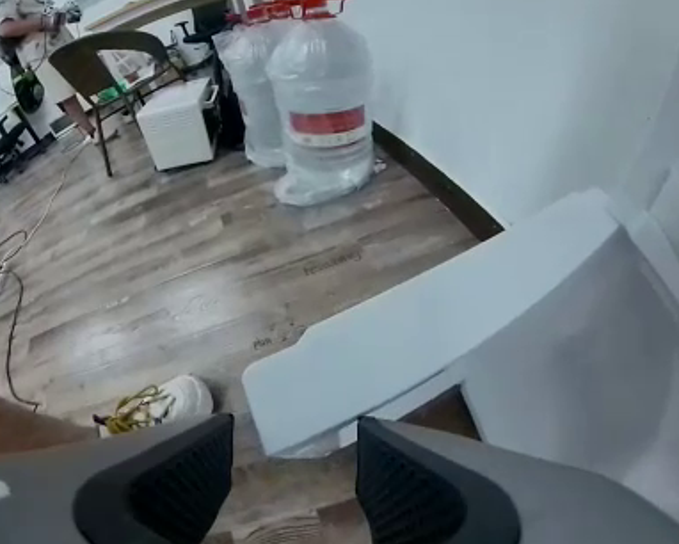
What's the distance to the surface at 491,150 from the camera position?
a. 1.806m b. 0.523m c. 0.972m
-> b
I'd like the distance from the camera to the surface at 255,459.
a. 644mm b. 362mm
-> b
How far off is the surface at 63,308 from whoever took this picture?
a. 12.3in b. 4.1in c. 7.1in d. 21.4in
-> d
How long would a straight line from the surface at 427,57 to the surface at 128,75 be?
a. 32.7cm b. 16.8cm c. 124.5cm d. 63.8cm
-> c
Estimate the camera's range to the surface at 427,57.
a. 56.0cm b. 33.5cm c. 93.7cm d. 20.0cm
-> a
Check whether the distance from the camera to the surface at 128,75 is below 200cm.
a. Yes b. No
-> a
